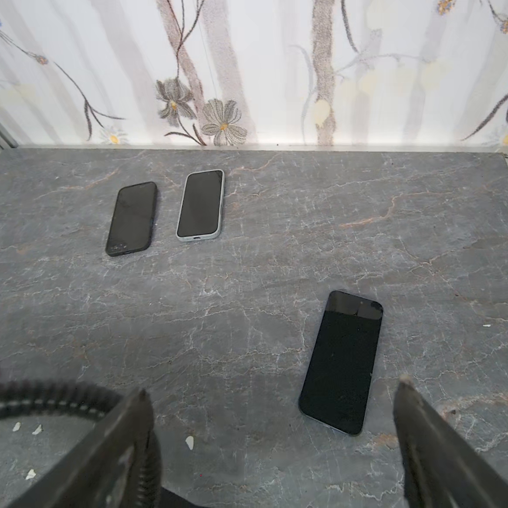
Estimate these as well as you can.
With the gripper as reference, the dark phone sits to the right.
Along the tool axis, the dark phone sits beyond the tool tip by 183 mm.
